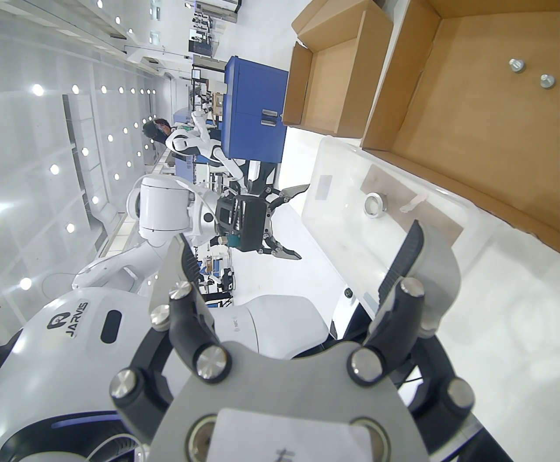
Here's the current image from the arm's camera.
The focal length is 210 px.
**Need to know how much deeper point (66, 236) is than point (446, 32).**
The gap is 345.0 cm.

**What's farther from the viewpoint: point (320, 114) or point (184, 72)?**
It would be point (184, 72).

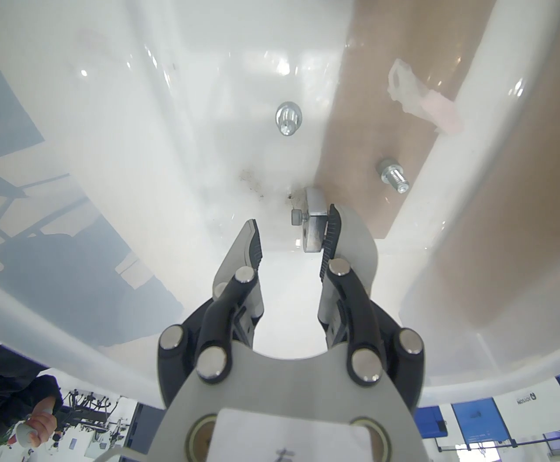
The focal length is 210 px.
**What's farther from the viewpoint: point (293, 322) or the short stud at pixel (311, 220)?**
It would be point (293, 322).

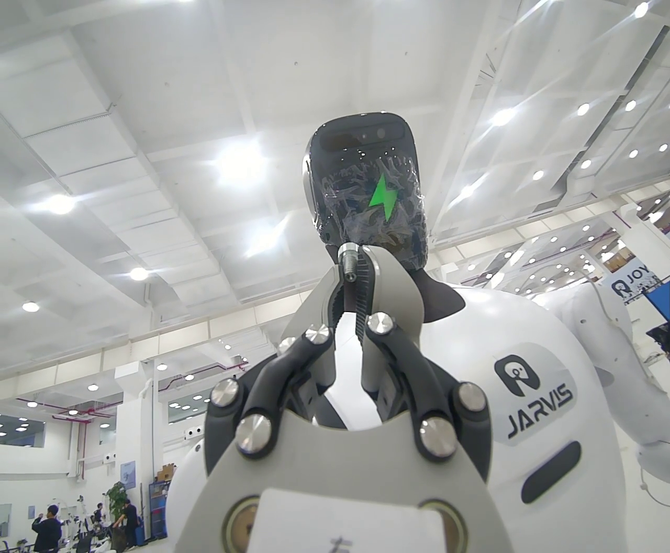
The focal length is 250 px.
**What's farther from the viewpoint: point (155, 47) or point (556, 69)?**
It would be point (556, 69).

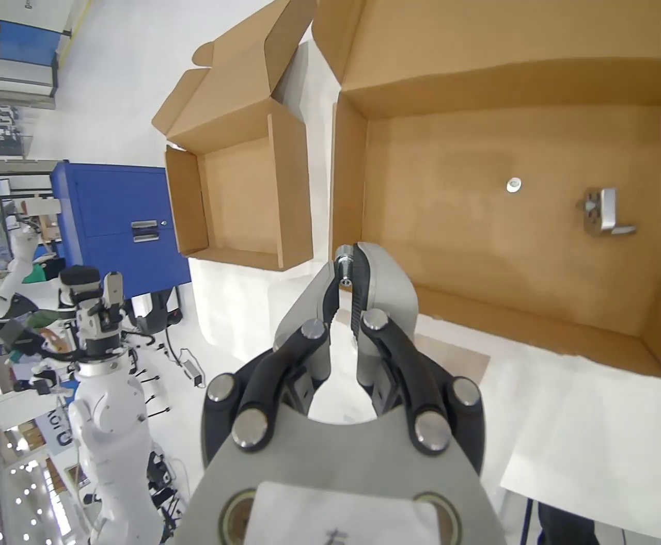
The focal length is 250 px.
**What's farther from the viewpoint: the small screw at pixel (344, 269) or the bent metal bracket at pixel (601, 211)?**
It would be the bent metal bracket.

